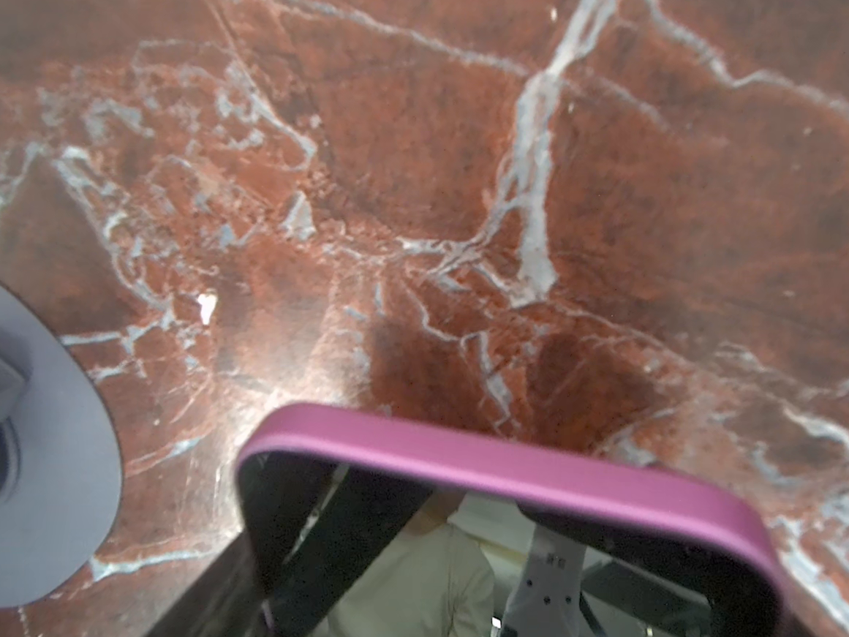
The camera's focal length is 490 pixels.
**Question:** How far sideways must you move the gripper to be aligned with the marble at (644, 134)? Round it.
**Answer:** Estimate: 3 centimetres right.

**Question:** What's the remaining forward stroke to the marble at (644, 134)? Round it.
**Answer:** 3 centimetres in the pointing direction.

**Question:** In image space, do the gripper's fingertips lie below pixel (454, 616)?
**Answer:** No.

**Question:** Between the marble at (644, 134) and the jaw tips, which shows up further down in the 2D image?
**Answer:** The jaw tips are further down in the 2D image.

